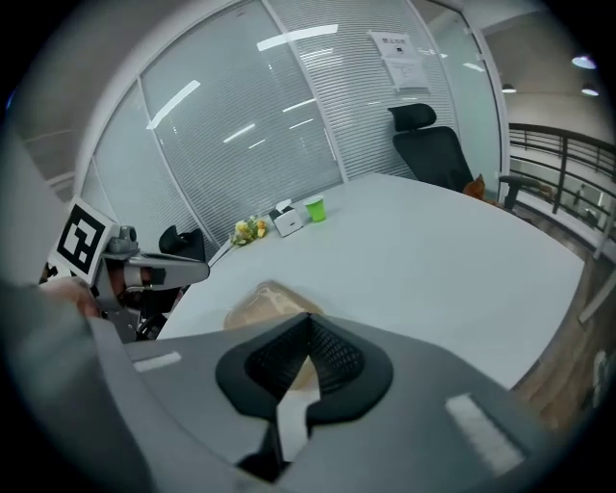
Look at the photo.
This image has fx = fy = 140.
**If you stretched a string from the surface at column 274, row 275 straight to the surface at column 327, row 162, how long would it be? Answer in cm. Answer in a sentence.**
distance from the surface at column 274, row 275 to the surface at column 327, row 162 is roughly 77.9 cm

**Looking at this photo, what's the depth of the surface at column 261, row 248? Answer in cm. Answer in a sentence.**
In this image, the depth of the surface at column 261, row 248 is roughly 49.9 cm.

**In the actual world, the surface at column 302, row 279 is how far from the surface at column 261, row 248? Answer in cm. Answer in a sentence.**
distance from the surface at column 302, row 279 to the surface at column 261, row 248 is roughly 26.8 cm

